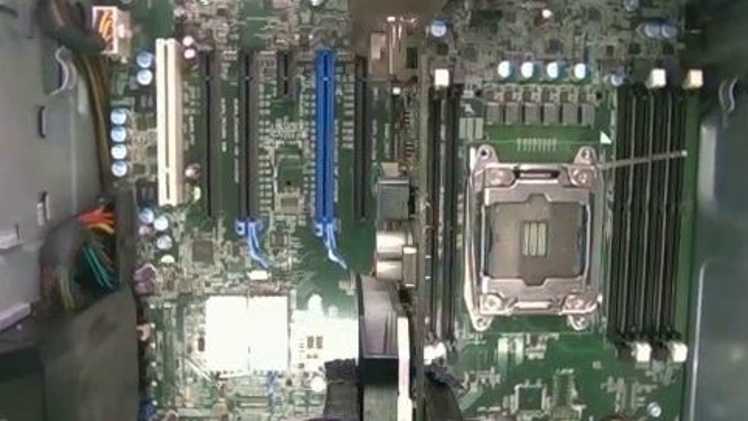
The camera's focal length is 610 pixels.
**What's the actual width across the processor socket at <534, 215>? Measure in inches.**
2.9

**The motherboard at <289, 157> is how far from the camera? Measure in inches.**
13.0

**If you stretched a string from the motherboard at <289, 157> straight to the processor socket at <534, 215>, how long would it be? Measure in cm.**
13.7

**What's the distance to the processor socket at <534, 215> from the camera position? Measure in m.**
0.334

